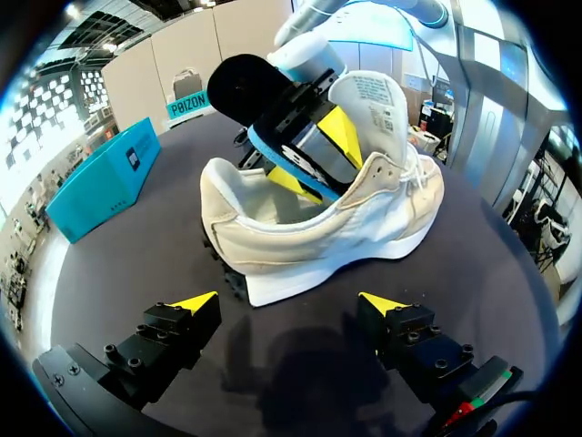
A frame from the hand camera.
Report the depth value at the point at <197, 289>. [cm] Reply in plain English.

The point at <197, 289> has a depth from the camera of 18.2 cm.

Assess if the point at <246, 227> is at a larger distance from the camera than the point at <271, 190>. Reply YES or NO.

NO

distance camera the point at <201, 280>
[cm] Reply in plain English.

The estimated depth of the point at <201, 280> from the camera is 18.9 cm.

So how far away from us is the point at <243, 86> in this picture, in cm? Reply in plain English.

Relative to the camera, the point at <243, 86> sits at a depth of 13.9 cm.

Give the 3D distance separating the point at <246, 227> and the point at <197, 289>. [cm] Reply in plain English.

The distance from the point at <246, 227> to the point at <197, 289> is 12.4 cm.

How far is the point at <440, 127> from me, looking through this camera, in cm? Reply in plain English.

The camera is separated from the point at <440, 127> by 158.9 cm.

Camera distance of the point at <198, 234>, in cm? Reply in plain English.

The point at <198, 234> appears at a camera distance of 23.7 cm.

